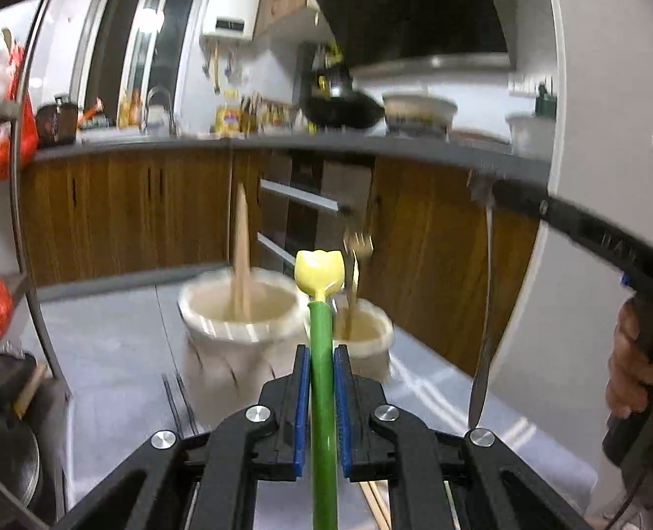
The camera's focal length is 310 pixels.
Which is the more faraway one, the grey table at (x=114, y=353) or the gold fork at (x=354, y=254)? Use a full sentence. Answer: Between the grey table at (x=114, y=353) and the gold fork at (x=354, y=254), the more distant from the lens is the grey table.
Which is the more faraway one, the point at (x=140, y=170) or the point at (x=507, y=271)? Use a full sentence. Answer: Between the point at (x=140, y=170) and the point at (x=507, y=271), the more distant from the lens is the point at (x=140, y=170).
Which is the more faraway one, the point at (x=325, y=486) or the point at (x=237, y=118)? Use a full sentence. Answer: Between the point at (x=325, y=486) and the point at (x=237, y=118), the more distant from the lens is the point at (x=237, y=118).
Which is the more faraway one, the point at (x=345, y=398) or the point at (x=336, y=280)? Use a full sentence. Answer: Between the point at (x=345, y=398) and the point at (x=336, y=280), the more distant from the lens is the point at (x=336, y=280).
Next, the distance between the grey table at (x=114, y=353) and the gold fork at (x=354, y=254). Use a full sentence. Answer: As the crow flies, the grey table at (x=114, y=353) to the gold fork at (x=354, y=254) is 1128 mm.
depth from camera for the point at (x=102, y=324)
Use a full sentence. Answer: The camera sees the point at (x=102, y=324) at a depth of 1080 mm.
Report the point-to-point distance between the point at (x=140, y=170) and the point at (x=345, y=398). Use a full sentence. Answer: A string stretched from the point at (x=140, y=170) to the point at (x=345, y=398) would measure 1544 mm.
